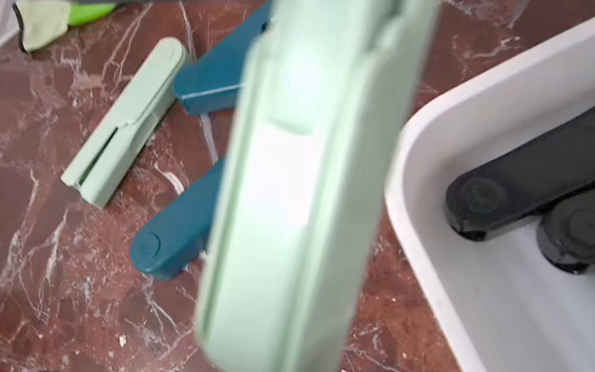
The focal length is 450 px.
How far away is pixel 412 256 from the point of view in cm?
21.9

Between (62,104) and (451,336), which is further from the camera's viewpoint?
(62,104)

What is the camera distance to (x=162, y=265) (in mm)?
293

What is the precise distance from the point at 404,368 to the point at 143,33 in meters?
0.326

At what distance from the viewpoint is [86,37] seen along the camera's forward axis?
414mm

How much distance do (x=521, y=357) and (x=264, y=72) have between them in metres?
0.230

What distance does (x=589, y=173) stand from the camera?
0.849 feet

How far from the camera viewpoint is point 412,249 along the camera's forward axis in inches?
8.66

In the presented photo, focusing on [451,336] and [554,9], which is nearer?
[451,336]

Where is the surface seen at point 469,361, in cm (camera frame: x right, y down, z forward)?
(6.4, 6.3, 20.3)

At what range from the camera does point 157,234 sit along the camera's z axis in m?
0.297

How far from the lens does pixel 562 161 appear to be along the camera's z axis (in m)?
0.262

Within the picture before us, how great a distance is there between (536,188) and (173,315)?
22.3cm

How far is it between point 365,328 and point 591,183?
5.25 inches

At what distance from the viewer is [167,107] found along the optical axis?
1.171ft

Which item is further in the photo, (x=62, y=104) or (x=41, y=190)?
(x=62, y=104)

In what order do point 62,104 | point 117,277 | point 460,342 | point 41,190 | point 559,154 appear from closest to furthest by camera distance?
point 460,342, point 559,154, point 117,277, point 41,190, point 62,104

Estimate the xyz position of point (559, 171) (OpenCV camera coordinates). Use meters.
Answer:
(0.128, -0.009, 0.261)

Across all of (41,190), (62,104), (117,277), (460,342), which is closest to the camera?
(460,342)

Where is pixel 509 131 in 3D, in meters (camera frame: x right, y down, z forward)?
(0.111, -0.030, 0.274)

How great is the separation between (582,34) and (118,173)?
29.6 centimetres

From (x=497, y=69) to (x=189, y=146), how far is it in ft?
0.695

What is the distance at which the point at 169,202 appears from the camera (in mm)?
335
